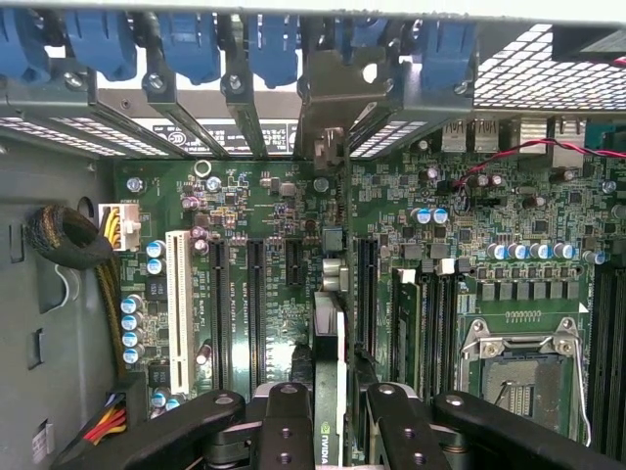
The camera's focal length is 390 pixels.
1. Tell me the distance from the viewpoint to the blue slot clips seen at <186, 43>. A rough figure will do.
Approximately 3 inches.
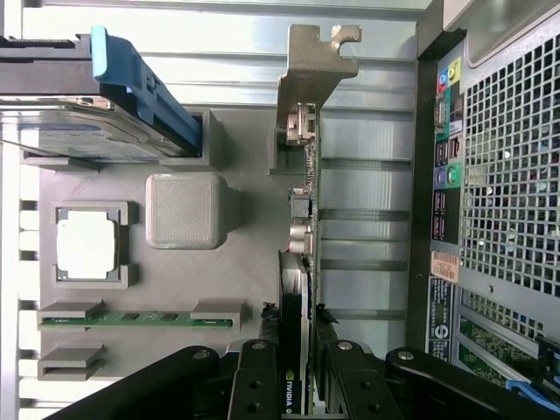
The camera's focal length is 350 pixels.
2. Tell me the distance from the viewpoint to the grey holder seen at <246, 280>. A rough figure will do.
Approximately 11 inches.
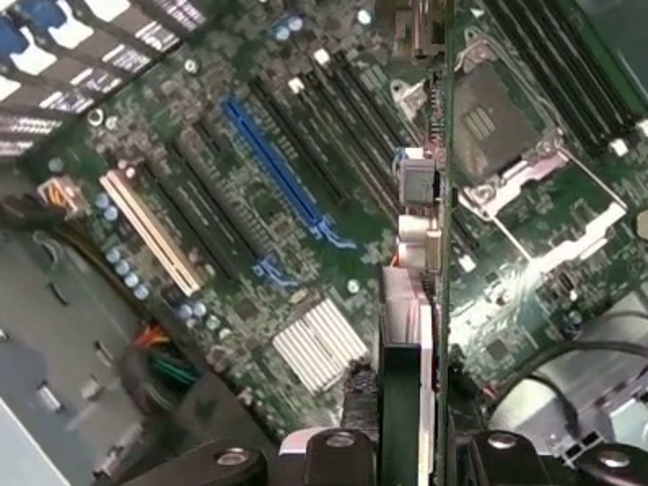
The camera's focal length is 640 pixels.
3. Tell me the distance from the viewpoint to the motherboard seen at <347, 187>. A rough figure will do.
Approximately 15 inches.
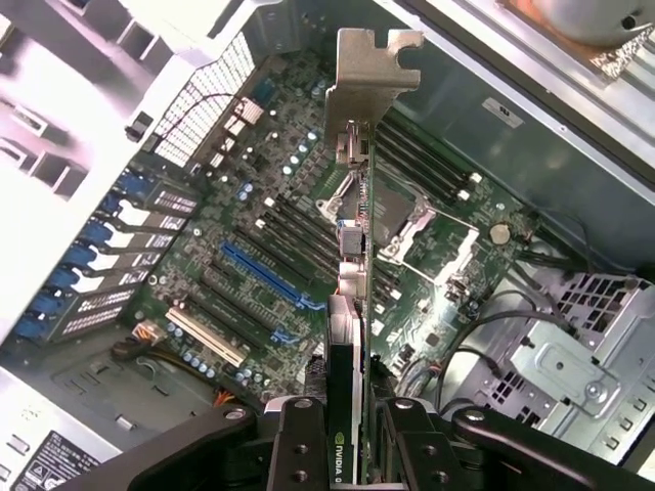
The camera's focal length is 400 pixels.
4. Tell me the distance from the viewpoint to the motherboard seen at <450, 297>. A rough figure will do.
Approximately 16 inches.
